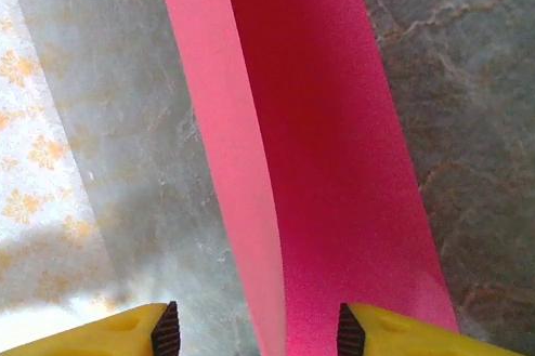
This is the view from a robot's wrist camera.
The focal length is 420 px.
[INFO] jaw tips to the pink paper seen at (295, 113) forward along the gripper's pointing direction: 0.036 m
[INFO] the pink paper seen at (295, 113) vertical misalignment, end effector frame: 0.036 m up
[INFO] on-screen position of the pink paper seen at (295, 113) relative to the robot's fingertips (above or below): above
